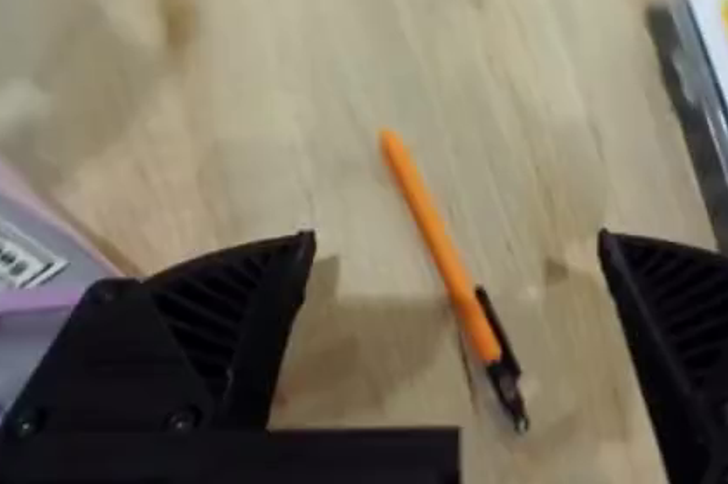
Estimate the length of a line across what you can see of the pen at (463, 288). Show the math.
Real span: about 14.9 cm
Edges: (393, 132), (527, 428)
Span in the image = sqrt((527 - 393)^2 + (428 - 132)^2) = 325 px
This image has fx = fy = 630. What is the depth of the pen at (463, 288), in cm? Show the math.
Distance from the camera = focal length * real span / span in the image = 630 * 14.9 / 325 = 28.9 cm
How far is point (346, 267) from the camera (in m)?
0.285
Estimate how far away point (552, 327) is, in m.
0.297
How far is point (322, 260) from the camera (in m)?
0.284
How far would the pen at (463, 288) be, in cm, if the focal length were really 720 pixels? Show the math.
Distance from the camera = focal length * real span / span in the image = 720 * 14.9 / 325 = 33.0 cm
